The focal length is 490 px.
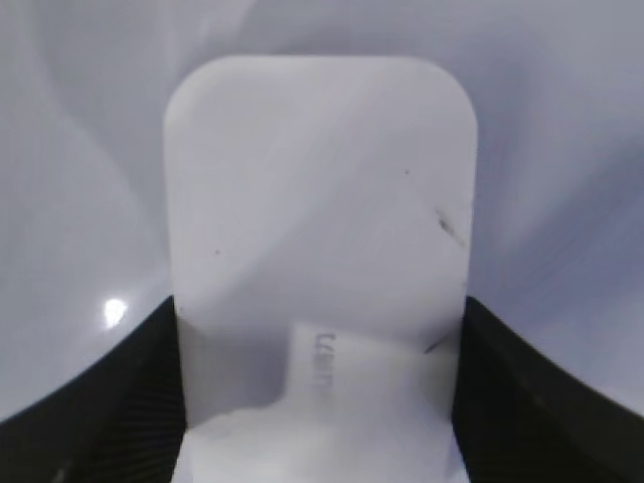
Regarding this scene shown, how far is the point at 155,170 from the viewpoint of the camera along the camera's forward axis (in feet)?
0.434

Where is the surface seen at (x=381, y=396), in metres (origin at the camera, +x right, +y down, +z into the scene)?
(0.012, 0.038, 0.108)

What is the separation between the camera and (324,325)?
0.338ft

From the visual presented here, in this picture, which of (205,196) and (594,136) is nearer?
(205,196)

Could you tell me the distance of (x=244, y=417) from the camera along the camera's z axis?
11.0 centimetres

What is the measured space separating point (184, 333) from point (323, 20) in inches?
3.12

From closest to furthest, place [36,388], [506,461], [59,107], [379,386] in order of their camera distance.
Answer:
1. [506,461]
2. [379,386]
3. [59,107]
4. [36,388]

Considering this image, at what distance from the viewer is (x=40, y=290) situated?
146mm

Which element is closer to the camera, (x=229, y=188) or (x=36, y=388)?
(x=229, y=188)

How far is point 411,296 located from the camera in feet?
0.333

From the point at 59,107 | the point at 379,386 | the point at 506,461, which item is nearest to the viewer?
the point at 506,461

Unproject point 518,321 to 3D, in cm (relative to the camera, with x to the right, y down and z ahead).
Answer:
(5.7, 2.9, 14.6)

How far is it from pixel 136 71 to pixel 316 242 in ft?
0.218

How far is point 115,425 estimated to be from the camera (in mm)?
74

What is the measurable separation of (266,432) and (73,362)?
7.8cm

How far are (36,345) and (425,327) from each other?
0.396ft

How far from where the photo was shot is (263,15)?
4.70 inches

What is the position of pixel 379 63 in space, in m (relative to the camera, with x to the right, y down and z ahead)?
(0.010, -0.029, 0.091)

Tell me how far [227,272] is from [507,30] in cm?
8.7

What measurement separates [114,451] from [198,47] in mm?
91

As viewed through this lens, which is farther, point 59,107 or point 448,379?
point 59,107

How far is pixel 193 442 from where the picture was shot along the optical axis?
112 mm

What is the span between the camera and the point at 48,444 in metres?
0.066
